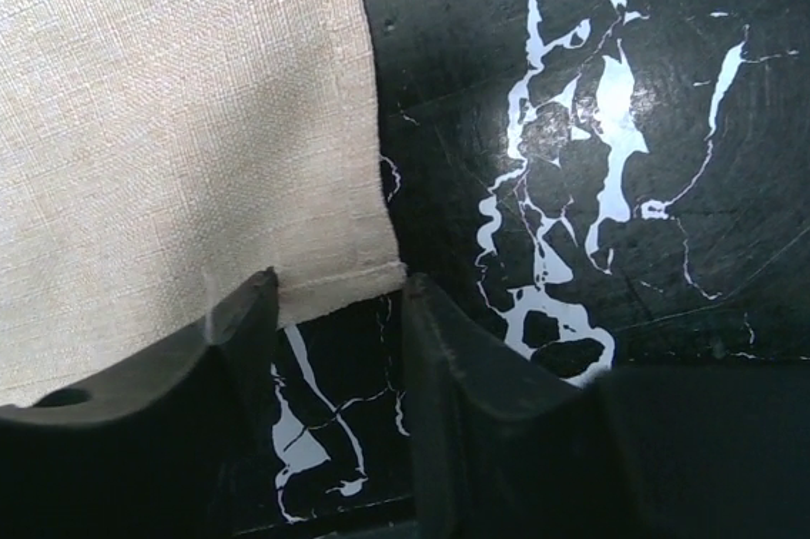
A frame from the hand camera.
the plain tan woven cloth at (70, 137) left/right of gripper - left
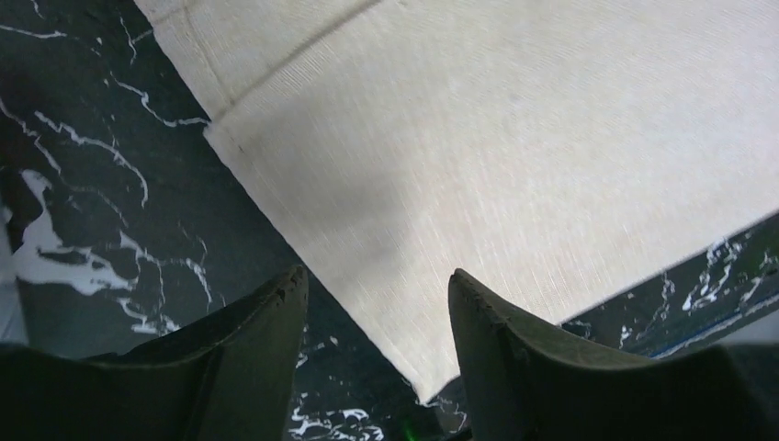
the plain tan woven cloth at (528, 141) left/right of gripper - right
